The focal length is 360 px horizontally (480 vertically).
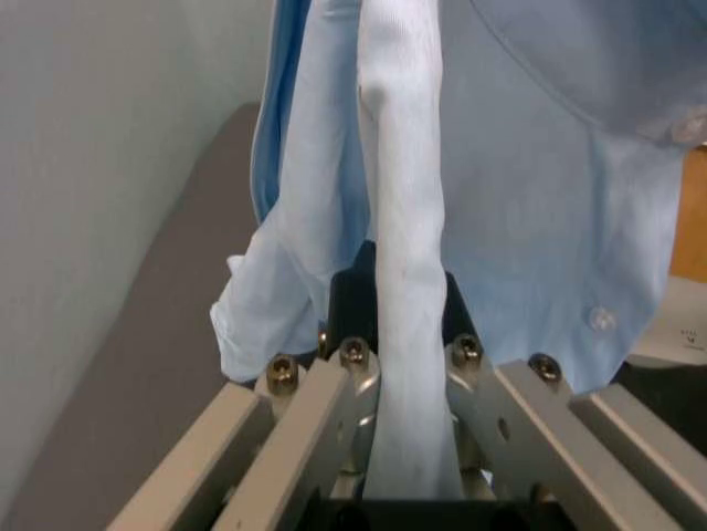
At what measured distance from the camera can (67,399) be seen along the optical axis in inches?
21.11

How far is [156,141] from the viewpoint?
67.7 centimetres

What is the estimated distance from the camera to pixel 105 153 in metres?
0.58

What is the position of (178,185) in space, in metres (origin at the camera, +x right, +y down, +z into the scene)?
(-0.357, -0.127, 0.737)

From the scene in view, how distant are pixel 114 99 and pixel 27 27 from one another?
0.425ft

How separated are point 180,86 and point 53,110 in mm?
262

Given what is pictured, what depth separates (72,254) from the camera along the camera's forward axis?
535 millimetres

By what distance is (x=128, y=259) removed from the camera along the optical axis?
24.82 inches

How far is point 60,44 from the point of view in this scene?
1.664 feet

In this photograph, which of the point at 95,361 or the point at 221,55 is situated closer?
the point at 95,361

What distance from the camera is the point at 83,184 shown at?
547 millimetres

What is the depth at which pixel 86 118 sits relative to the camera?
548mm

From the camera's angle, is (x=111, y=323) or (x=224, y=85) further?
(x=224, y=85)

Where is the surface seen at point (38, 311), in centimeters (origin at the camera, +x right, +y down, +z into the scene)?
(-43.6, 4.6, 49.3)

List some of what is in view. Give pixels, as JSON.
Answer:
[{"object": "shirt", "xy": [530, 199]}]

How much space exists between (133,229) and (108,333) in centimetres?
14.4

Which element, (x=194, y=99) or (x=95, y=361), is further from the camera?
(x=194, y=99)

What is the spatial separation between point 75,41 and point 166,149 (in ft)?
0.65
